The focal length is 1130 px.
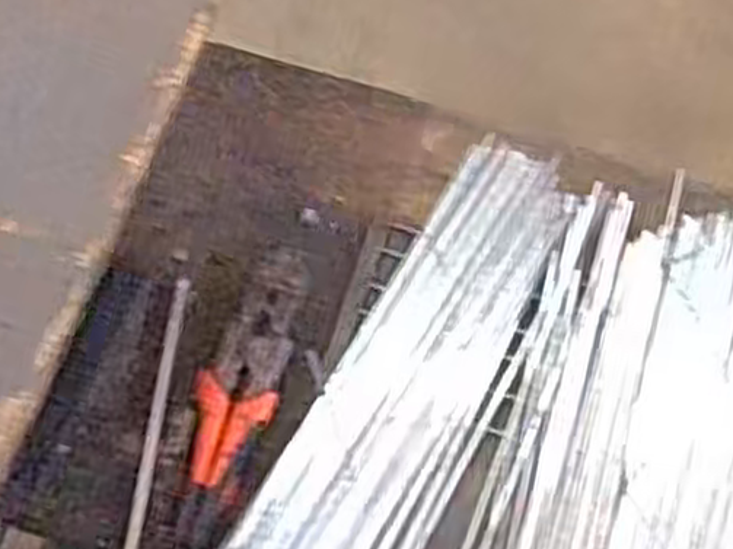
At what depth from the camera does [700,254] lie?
0.772m

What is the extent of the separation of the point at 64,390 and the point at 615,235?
1.248 ft

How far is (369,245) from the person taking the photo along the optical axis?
764 millimetres

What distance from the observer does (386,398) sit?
0.707m

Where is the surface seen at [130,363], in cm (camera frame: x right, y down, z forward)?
(-15.0, 5.6, 71.6)

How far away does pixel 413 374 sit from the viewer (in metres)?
0.716

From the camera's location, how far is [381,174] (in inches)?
31.75

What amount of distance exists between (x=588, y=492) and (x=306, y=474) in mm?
173

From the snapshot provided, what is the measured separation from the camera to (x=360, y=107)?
0.869m

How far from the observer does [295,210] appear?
0.773 meters

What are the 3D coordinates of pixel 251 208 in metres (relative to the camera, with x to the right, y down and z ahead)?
(-0.078, -0.044, 0.765)

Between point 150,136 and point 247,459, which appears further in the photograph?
point 247,459

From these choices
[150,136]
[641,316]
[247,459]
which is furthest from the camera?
[641,316]

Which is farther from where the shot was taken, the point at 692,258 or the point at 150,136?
the point at 692,258

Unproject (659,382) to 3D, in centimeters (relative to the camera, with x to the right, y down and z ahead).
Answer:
(18.9, 7.0, 72.9)

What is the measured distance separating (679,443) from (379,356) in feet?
0.643

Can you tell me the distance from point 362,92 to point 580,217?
21.1 centimetres

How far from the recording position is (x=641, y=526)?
681 millimetres

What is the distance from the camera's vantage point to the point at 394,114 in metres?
0.869

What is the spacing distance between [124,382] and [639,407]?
1.073 feet

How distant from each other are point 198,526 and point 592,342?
27.9cm

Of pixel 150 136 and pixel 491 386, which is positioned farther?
pixel 491 386

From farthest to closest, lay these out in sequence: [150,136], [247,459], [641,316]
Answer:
[641,316]
[247,459]
[150,136]
